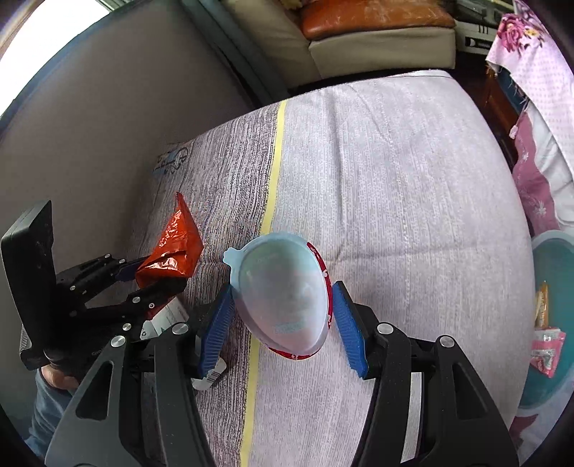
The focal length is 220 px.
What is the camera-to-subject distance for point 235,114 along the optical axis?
0.860 m

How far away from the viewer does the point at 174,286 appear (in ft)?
0.535

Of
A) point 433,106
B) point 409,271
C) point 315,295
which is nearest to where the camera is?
point 315,295

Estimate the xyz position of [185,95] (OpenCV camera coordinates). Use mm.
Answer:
(-334, -463, 592)

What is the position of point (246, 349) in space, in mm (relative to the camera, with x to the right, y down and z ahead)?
(-34, 110, 184)

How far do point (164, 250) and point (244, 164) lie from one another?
14.8cm

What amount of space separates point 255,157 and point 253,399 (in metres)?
0.268

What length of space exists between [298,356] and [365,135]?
0.205m

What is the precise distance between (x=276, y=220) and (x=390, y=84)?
22.3cm

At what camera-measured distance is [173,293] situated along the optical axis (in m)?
0.162

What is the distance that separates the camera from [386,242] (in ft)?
0.524

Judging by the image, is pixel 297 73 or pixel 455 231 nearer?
pixel 455 231

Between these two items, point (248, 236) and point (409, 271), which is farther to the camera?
point (248, 236)

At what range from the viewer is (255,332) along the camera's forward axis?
108mm

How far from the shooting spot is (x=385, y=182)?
17.6 centimetres

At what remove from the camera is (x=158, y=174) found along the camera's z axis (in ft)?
1.238

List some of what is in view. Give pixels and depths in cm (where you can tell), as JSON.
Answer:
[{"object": "egg-shaped plastic pack", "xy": [283, 295], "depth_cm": 11.9}, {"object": "teal basin", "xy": [549, 239]}, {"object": "grey-and-white mattress cover", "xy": [395, 180], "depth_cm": 17.3}]

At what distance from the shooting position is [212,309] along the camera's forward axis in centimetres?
8.9
